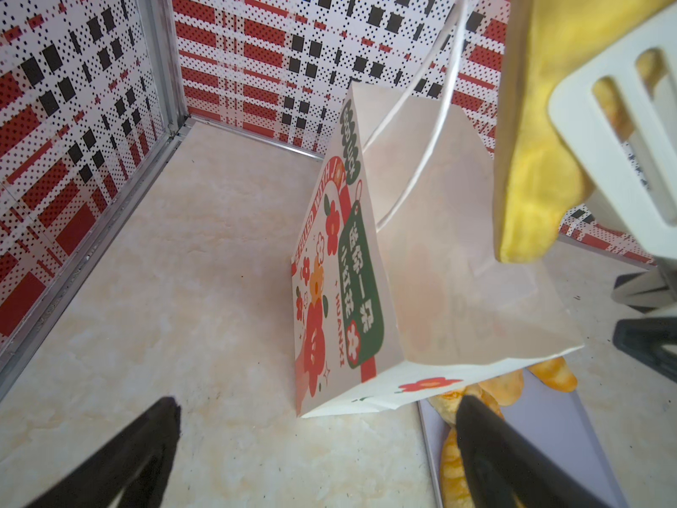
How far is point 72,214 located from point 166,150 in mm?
186

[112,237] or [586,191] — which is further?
[112,237]

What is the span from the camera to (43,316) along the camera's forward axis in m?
0.330

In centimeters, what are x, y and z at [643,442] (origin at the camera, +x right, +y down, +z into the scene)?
(45.7, 26.5, 46.7)

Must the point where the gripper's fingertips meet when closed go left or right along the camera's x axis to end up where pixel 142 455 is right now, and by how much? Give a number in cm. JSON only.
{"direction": "left", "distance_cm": 4.8}

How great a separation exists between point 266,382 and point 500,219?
0.310m

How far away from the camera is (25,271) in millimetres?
324

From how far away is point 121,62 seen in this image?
39.5 centimetres

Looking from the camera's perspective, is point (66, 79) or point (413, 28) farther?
point (413, 28)

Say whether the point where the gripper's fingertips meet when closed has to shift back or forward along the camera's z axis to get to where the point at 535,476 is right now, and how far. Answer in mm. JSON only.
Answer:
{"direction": "back", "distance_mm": 30}

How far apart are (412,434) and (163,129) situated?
0.652 m

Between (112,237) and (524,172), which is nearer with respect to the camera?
(524,172)

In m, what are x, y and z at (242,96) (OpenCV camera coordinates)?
(-0.189, -0.288, 0.542)

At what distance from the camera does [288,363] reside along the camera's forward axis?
36.5 cm

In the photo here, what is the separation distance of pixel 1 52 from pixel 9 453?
353 millimetres

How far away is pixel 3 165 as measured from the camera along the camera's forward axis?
270 millimetres

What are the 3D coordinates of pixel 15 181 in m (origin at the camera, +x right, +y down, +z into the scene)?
(-0.355, -0.074, 0.286)

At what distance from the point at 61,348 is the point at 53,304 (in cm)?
7.4

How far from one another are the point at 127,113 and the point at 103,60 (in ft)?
0.270

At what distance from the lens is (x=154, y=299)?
0.354 meters

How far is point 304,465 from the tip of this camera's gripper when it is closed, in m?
0.282

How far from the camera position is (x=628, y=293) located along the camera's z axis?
0.175 m

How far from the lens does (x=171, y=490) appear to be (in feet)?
0.891

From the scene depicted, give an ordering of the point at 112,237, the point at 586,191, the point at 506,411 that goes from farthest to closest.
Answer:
the point at 506,411
the point at 112,237
the point at 586,191

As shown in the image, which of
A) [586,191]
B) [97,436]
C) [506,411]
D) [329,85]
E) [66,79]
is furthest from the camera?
[329,85]

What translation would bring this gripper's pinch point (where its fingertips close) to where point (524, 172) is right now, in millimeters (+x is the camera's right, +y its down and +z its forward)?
(84, -81, 29)

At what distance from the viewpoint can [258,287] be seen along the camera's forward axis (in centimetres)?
40.6
